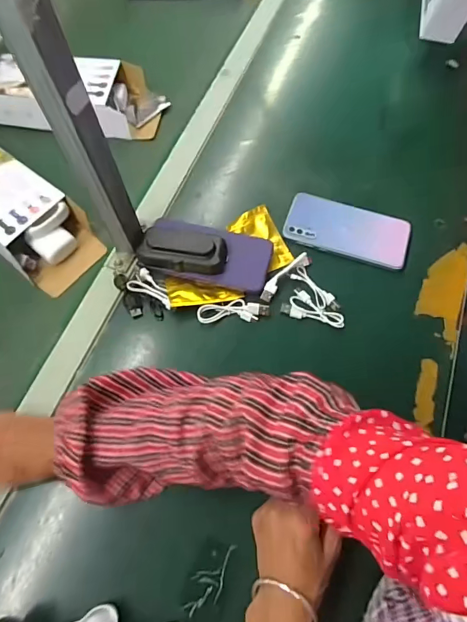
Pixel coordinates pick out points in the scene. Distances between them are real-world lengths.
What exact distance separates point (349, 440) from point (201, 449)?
0.457 ft

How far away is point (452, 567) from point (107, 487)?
29.7 cm

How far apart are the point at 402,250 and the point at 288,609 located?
1.337 ft

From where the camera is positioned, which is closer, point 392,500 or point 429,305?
point 392,500

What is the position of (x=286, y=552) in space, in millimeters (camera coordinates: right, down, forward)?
(44, 202, 327)

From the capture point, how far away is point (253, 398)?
1.047 feet

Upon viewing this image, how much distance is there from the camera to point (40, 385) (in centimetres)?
44.6

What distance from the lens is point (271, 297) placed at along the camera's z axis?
48.1cm

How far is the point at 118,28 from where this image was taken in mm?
726

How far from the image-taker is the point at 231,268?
0.490 m

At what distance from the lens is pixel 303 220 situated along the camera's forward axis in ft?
1.727

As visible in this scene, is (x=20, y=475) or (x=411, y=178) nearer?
(x=20, y=475)

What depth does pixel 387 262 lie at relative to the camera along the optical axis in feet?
1.644

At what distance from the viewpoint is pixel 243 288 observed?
480mm

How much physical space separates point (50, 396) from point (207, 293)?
0.216 metres

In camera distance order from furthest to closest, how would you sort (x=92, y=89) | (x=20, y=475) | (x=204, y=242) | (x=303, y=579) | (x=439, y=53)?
(x=439, y=53), (x=92, y=89), (x=204, y=242), (x=20, y=475), (x=303, y=579)

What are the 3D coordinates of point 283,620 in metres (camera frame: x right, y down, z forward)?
(0.041, 0.254, 0.322)

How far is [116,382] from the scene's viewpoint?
0.400 metres

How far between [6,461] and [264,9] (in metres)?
0.814

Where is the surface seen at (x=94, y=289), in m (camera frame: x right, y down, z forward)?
(-0.174, -0.027, 0.492)

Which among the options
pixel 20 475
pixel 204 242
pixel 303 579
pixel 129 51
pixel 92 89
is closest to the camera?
pixel 303 579

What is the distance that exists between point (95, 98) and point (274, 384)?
0.490m

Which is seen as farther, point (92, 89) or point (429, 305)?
point (92, 89)
